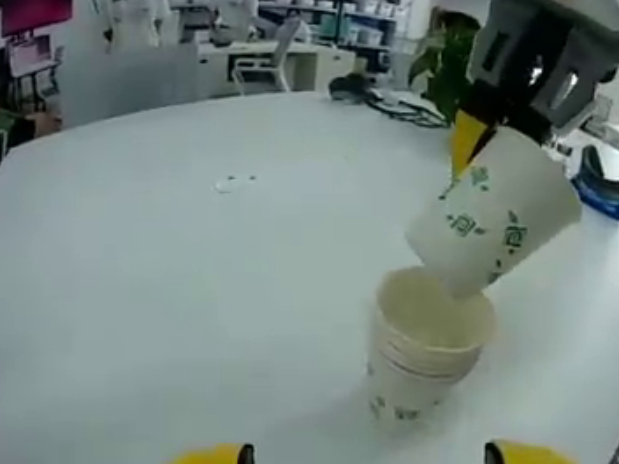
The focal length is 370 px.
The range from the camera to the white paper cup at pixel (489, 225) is 171 mm.
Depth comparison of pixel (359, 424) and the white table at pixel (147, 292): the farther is the white table at pixel (147, 292).
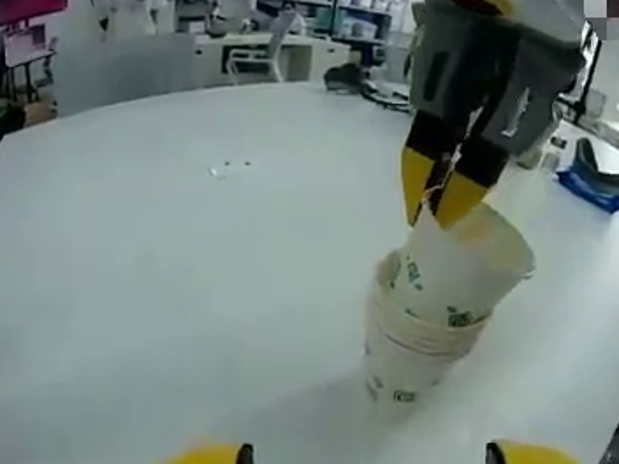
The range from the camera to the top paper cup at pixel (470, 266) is 169 mm.
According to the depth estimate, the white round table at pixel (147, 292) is 338 mm from the camera.
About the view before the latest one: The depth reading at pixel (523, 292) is 390 mm.
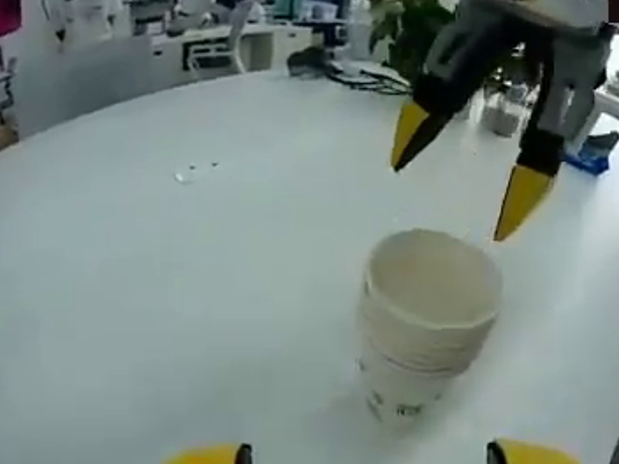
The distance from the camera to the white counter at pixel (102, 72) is 858 mm.
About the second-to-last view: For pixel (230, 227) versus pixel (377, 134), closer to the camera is pixel (230, 227).
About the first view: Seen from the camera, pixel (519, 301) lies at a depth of 376 mm.
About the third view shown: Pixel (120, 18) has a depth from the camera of 2243 mm.
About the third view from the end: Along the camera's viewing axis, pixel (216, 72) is 2644 mm out.
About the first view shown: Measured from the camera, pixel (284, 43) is 2485 mm away.
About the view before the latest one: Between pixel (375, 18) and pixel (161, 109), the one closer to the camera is pixel (161, 109).
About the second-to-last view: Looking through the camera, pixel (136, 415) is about 230 mm away.
